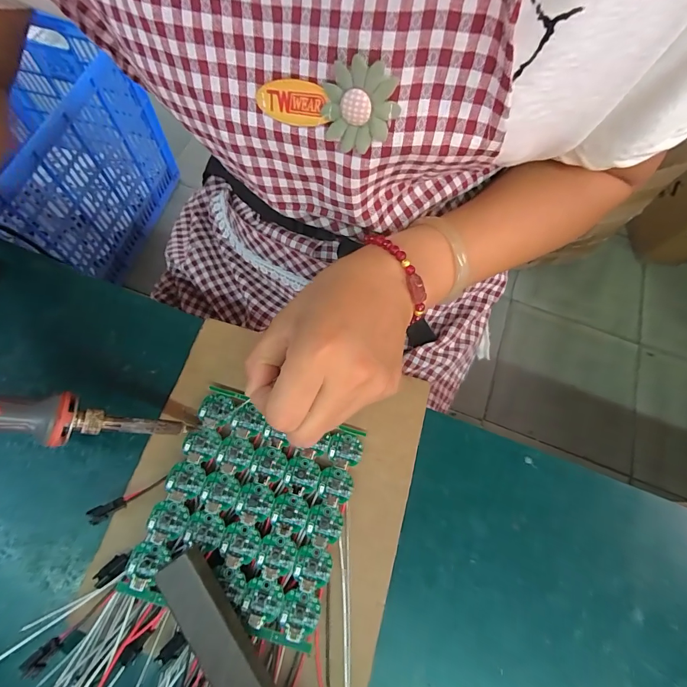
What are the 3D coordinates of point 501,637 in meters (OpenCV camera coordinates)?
(0.092, 0.172, 0.214)

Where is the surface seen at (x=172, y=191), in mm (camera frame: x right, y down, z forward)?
(-548, -485, 1171)

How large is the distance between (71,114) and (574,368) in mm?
1405

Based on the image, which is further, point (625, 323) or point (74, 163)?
point (625, 323)

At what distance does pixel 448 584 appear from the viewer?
22.0cm

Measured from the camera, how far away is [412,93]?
16.8 cm

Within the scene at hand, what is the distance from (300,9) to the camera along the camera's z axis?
16.3 cm

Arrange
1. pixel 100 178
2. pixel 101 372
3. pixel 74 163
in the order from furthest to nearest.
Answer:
pixel 100 178
pixel 74 163
pixel 101 372

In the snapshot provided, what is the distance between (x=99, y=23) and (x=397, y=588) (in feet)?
1.290

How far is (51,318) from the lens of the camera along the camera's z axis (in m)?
0.269

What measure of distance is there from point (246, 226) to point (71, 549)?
0.874ft

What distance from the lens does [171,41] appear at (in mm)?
184

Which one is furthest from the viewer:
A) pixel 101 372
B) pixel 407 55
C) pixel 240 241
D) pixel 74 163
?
pixel 74 163

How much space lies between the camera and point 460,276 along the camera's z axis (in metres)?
0.240

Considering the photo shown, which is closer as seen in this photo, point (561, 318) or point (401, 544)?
point (401, 544)

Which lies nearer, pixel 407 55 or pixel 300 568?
pixel 407 55

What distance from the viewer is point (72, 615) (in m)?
0.199

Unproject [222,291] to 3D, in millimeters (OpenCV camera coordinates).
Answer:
(-132, -57, 401)

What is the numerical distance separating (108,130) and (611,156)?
3.435 feet

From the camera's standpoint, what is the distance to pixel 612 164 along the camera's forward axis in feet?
0.768

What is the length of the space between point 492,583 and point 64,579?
25.2 cm

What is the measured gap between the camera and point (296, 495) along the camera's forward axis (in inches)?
8.75

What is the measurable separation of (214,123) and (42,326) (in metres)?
0.193
